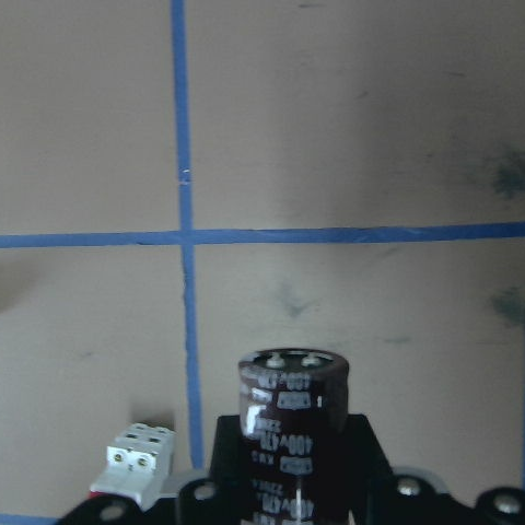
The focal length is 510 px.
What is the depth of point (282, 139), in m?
0.35
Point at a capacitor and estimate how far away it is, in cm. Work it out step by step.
Pixel: (293, 415)
Edges: (243, 436), (342, 436)
Apparent span = 342 − 243 = 99 px
True span ≈ 2.7 cm
Depth = focal length × true span / apparent span = 510 × 2.7 / 99 = 13.9 cm
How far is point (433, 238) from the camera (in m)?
0.35
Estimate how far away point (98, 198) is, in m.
0.38
